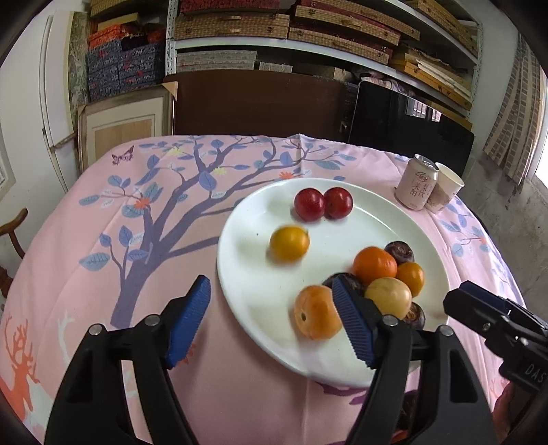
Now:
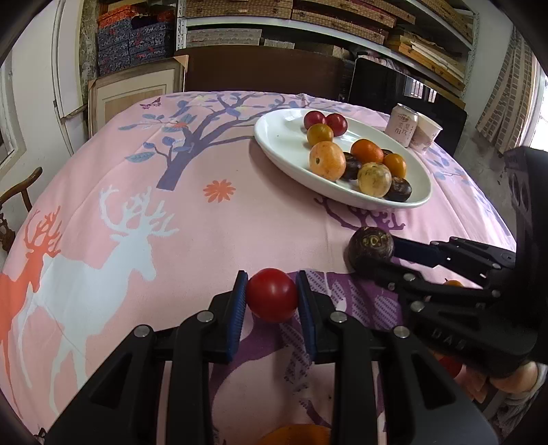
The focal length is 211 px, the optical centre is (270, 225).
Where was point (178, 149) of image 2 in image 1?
[134, 255]
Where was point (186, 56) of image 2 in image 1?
[175, 83]
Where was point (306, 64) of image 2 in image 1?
[305, 90]
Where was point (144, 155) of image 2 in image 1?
[99, 259]
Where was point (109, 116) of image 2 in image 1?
[99, 147]
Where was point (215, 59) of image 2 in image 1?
[207, 85]
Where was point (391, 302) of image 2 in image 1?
out of view
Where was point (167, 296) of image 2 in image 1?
out of view
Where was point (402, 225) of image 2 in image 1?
hidden
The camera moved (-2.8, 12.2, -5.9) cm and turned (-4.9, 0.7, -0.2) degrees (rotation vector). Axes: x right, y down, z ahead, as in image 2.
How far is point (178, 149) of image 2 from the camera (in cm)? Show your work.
Match in image 1: (134, 255)
Lens distortion: too large to triangulate
Depth ≈ 25.9 cm
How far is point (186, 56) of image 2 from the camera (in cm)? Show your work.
Match in image 1: (175, 83)
Lens distortion: too large to triangulate
Depth ≈ 74.2 cm
